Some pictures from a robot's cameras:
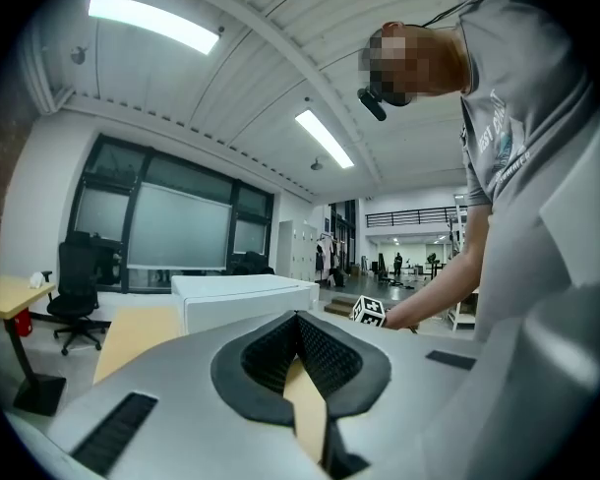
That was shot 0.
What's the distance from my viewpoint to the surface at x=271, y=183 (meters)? 3.10 metres
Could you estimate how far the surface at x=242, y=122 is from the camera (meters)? 1.72 metres
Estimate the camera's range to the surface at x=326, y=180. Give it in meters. 3.40 metres
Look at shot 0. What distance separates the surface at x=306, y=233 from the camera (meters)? 3.33 metres
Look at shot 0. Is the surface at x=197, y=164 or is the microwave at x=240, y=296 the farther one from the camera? The surface at x=197, y=164
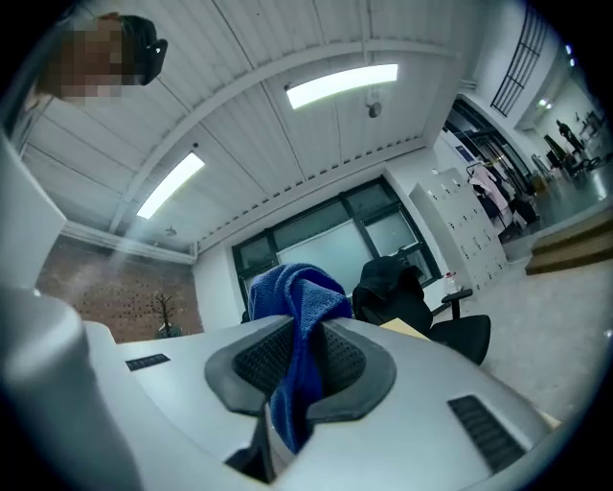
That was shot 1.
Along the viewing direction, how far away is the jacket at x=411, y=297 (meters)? 0.89 metres
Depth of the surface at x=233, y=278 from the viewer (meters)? 2.80 metres
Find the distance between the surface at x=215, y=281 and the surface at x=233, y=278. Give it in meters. 0.42 metres
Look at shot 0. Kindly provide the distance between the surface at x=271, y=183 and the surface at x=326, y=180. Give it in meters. 1.29 metres
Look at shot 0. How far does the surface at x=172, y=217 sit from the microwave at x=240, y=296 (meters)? 2.58 metres
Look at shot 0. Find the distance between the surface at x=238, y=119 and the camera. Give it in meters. 1.66 metres
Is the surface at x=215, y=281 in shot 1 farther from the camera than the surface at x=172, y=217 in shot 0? Yes
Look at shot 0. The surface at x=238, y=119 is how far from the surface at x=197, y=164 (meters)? 1.21 metres
